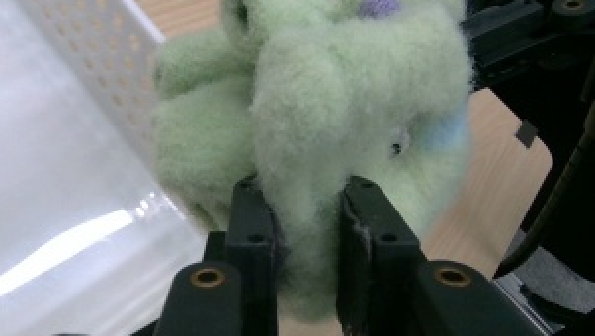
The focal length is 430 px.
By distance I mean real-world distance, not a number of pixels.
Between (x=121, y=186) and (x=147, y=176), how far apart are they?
0.055ft

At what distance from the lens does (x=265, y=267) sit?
7.0cm

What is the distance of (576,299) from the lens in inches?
56.68

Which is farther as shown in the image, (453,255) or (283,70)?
(453,255)

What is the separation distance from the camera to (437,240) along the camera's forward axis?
0.344 metres

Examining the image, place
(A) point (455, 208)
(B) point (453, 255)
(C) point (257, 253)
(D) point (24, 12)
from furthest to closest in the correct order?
(A) point (455, 208) > (B) point (453, 255) > (D) point (24, 12) > (C) point (257, 253)

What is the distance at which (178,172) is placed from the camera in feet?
0.309

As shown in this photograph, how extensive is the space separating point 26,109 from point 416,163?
0.232 meters

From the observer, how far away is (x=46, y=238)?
21.0 cm

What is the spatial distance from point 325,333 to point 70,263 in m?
0.149

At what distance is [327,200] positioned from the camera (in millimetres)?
86

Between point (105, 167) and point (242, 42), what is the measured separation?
0.182 meters

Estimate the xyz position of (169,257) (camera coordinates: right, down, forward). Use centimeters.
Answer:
(-7.2, 5.0, 23.5)

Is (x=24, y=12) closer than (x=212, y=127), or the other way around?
(x=212, y=127)

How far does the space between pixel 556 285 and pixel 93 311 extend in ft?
5.155

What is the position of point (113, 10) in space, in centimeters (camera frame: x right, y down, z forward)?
(-9.3, -8.0, 21.3)

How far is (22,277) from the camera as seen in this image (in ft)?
0.642

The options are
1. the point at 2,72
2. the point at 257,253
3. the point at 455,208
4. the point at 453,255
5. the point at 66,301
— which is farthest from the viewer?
the point at 455,208

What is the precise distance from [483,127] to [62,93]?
0.400 m

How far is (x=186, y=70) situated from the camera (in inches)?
4.07

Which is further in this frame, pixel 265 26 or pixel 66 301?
pixel 66 301

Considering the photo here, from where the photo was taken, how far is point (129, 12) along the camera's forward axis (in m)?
0.206

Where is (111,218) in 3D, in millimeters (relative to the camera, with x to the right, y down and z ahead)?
(-103, 28, 231)
